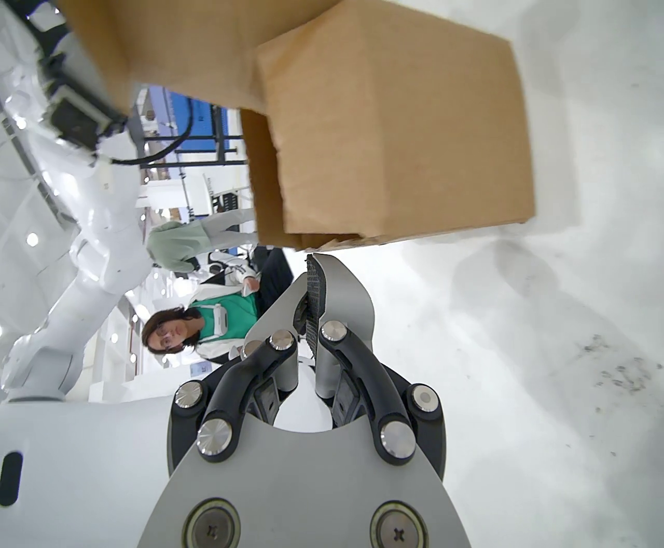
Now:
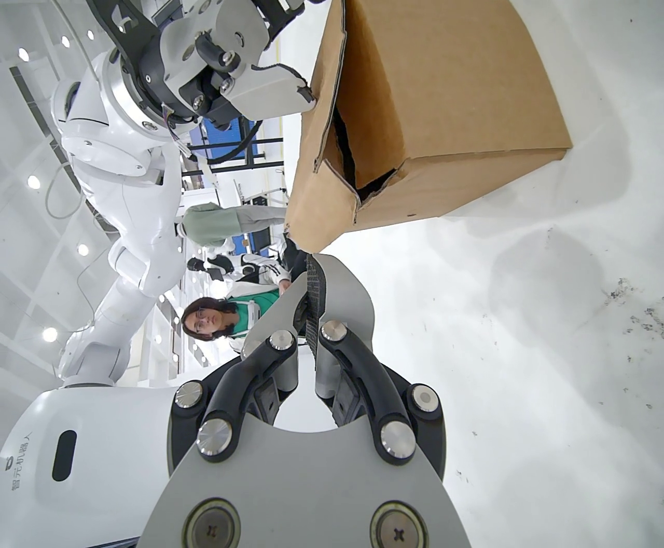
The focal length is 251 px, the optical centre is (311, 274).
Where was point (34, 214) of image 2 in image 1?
out of view
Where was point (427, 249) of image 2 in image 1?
[404, 276]
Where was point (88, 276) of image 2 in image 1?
[39, 270]
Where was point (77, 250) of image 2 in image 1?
[26, 240]
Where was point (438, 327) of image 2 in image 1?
[411, 352]
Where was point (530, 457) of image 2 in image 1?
[496, 488]
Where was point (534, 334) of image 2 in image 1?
[506, 374]
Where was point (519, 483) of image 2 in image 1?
[485, 510]
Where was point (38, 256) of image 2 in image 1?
out of view
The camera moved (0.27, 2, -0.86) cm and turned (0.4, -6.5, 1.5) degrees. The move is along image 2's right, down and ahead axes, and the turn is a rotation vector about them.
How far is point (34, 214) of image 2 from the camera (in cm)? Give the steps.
In image 1: out of view, so can't triangulate
Estimated depth ≈ 338.2 cm
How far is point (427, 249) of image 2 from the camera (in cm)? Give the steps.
In image 1: (404, 276)
Lens distortion: small
With the camera's turn undone = (404, 276) rotated by (-0.4, 6.5, -1.5) degrees = (438, 275)
Parallax in y = 275 − 249 = 26 px
Pixels from centre = 275 − 274 = 1 px
Depth = (focal length × move down − pixels from centre × move ahead) ÷ parallax = (251 × 2 − 1 × (-0.86)) ÷ 26 = (502 − (-0.86)) ÷ 26 = 502.86 ÷ 26 = 19.3 cm
